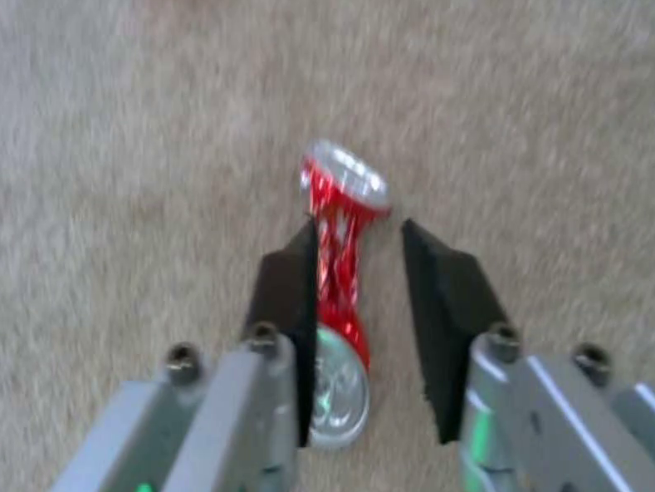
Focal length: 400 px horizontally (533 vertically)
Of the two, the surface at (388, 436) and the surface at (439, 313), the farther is the surface at (388, 436).
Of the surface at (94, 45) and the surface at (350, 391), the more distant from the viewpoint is the surface at (94, 45).
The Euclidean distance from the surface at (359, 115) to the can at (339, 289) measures 0.095 metres.
